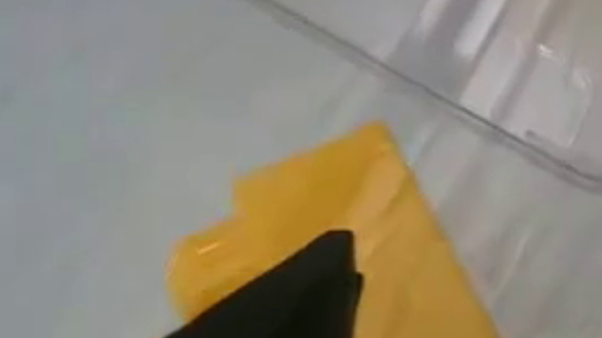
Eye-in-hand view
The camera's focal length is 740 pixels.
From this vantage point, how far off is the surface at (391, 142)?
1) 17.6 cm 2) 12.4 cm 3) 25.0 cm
1

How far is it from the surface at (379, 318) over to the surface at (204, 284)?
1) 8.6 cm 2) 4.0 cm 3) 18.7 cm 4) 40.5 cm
2

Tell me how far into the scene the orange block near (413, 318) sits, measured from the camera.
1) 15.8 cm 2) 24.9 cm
1

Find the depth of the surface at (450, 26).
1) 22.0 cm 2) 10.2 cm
1

